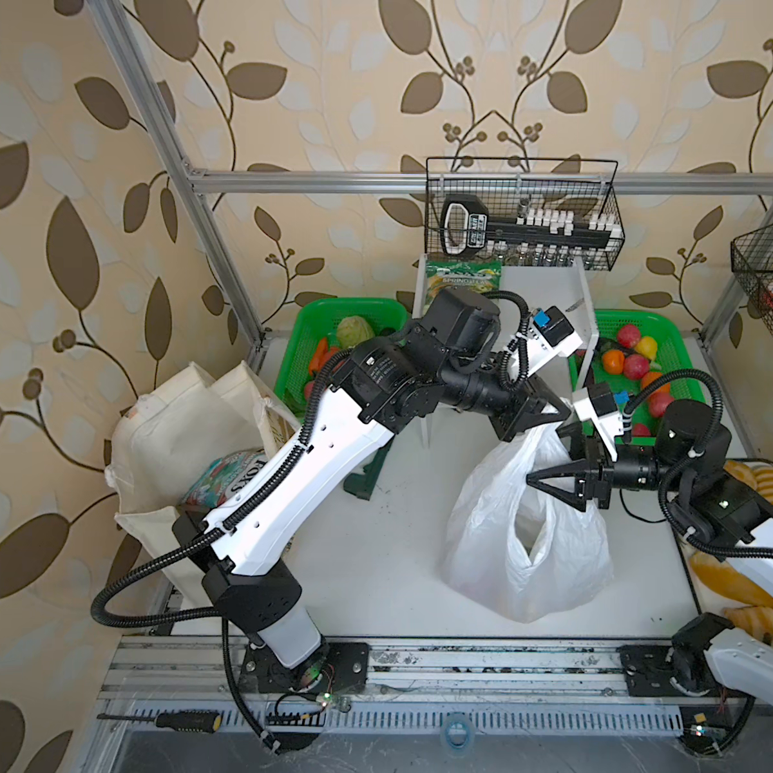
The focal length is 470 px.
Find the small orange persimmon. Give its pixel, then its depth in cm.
(614, 361), 110.3 cm
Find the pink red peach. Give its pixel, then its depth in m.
(637, 367), 1.082 m
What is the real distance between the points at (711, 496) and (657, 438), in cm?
8.6
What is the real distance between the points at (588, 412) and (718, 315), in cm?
82.7
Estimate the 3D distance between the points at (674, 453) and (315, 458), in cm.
38.8
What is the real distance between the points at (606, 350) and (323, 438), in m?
0.874
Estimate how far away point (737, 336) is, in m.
1.159
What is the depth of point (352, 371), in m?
0.439
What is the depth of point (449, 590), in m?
0.819
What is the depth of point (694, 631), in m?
0.672
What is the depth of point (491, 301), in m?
0.475
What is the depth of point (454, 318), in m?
0.442
